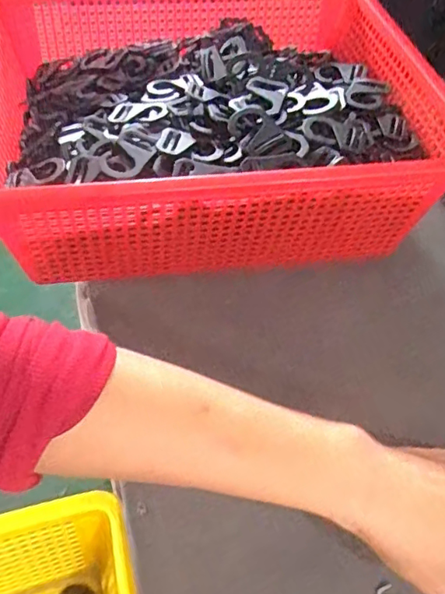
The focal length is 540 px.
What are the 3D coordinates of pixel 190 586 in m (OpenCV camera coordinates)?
(-0.019, 0.169, 0.330)

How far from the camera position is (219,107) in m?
0.446

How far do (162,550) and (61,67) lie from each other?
18.64 inches

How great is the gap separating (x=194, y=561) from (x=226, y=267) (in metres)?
0.219

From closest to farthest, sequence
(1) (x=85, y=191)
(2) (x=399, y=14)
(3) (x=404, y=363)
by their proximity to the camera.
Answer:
(1) (x=85, y=191), (3) (x=404, y=363), (2) (x=399, y=14)

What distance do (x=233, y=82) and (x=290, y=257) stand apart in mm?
180

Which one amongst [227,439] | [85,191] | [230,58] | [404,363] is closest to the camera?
[227,439]

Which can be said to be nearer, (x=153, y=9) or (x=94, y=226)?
(x=94, y=226)

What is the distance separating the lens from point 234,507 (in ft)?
1.174

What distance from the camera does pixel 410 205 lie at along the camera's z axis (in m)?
0.424

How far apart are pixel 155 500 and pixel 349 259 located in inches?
10.23

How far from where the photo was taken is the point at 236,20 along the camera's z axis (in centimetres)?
56.5

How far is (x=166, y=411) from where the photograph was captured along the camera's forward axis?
26.4 centimetres

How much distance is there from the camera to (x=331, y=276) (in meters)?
0.471

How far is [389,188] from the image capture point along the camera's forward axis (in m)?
0.395

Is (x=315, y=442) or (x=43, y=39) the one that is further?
(x=43, y=39)

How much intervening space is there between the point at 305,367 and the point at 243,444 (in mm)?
174

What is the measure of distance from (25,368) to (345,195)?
0.257 metres

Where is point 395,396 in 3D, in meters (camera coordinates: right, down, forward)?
(0.133, 0.076, 0.426)

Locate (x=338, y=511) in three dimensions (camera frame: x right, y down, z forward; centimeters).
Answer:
(5.7, 10.5, 27.5)

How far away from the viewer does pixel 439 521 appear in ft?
0.910

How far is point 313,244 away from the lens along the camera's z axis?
449 millimetres

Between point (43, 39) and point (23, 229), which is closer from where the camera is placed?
point (23, 229)
